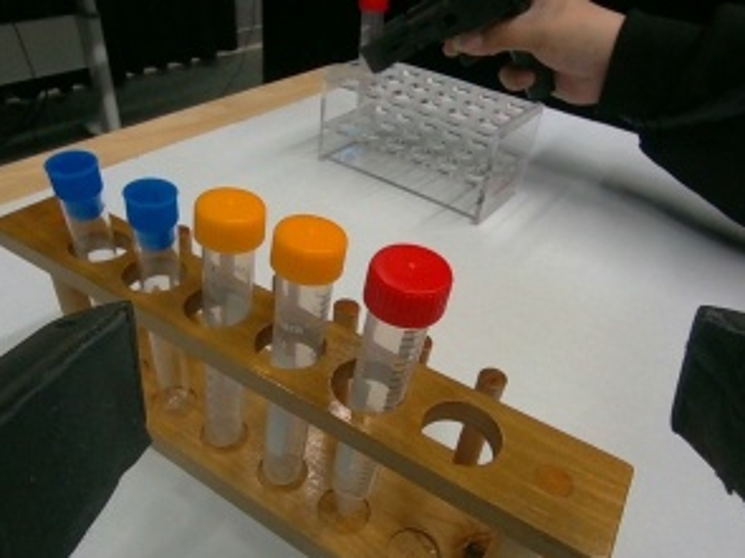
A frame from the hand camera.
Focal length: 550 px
Operator: If the wooden test-tube rack @ (544, 496) were nudged toward the picture's centre line, which way would it travel, left or right?
a) right
b) left
Robot: b
Operator: Which side of the blue cap @ (150, 195) do I nudge, left or right, so it ends up closer to the middle of the image?
a) left
b) right
Robot: a
